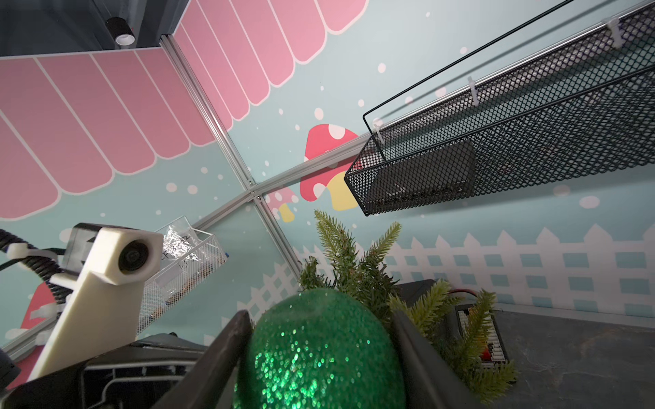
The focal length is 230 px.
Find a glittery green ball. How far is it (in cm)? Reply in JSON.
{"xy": [321, 358], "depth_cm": 6.9}
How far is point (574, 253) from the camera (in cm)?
41.4
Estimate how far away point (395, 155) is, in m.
0.476
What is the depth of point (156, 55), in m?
0.702
